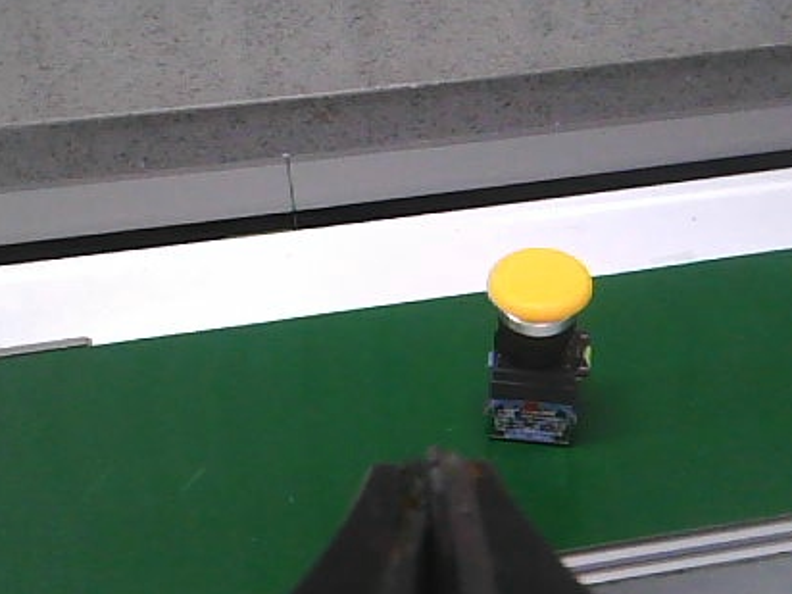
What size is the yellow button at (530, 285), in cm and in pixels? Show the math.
Physical size ≈ 3.6 cm
Edges: (489, 285), (591, 285)
Apparent size = 591 - 489 = 102 px
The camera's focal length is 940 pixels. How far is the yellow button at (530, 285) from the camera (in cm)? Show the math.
Depth = focal length × physical size / apparent size = 940 × 3.6 / 102 = 33.2 cm
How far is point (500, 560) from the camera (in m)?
0.090
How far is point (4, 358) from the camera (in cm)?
42.5
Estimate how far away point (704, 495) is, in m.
0.356
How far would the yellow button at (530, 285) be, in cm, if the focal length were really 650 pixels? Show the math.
Depth = focal length × physical size / apparent size = 650 × 3.6 / 102 = 22.9 cm
